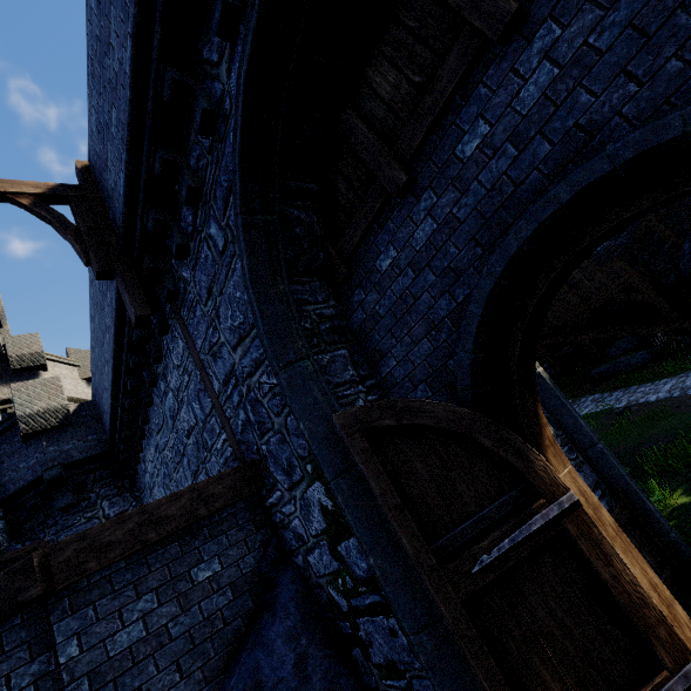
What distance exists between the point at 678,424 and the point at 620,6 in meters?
11.3

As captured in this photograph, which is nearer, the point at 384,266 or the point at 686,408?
the point at 384,266

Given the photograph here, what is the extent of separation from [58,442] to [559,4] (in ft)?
51.9

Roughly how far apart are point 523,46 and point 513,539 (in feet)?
11.9

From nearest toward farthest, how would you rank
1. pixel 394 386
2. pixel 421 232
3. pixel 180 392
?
pixel 421 232, pixel 394 386, pixel 180 392

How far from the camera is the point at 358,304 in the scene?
179 inches

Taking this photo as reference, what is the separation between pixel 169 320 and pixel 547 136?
642 cm

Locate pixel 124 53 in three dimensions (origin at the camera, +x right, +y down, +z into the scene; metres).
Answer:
(-2.85, -3.78, 4.80)

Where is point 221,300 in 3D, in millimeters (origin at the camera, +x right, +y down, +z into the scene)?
(-1720, -617, 5161)

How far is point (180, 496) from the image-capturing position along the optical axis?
4.57m

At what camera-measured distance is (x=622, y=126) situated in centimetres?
242

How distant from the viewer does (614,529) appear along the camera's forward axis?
3.23m

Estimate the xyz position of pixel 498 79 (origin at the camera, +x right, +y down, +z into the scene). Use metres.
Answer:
(1.18, -2.07, 2.92)

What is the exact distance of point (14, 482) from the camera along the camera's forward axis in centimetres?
1204

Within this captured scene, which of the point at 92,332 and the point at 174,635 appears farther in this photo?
the point at 92,332

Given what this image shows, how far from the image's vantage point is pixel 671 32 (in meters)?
2.18

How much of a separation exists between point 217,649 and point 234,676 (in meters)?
0.35

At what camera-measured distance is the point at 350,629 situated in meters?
4.22

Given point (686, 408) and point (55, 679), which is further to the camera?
point (686, 408)

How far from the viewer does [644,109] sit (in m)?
2.33

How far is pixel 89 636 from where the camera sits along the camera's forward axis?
3871 mm

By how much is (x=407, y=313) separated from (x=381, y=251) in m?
0.75

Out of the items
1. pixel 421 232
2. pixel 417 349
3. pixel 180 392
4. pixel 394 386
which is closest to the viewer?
pixel 421 232
